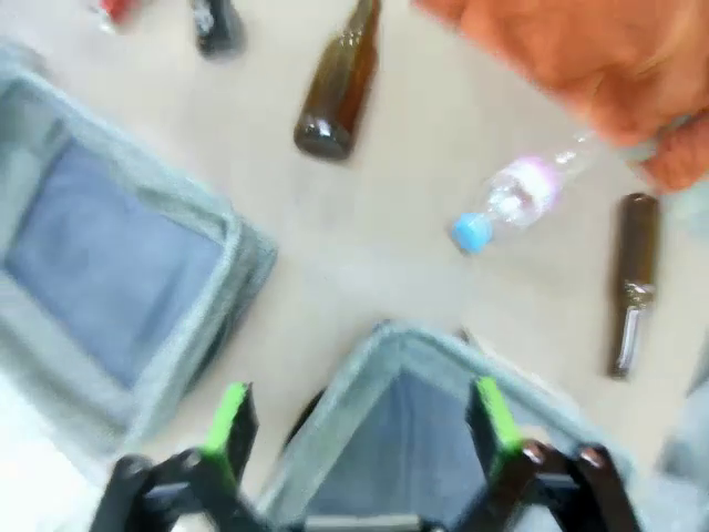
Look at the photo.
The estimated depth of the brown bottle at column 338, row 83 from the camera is 12.4 inches.
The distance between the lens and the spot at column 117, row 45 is 14.1 inches.
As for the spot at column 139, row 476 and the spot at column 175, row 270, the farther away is the spot at column 175, row 270.
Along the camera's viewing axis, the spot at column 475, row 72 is 15.1 inches out.
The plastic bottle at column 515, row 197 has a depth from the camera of 14.2 inches.
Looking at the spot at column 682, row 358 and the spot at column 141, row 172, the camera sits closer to the spot at column 141, row 172.
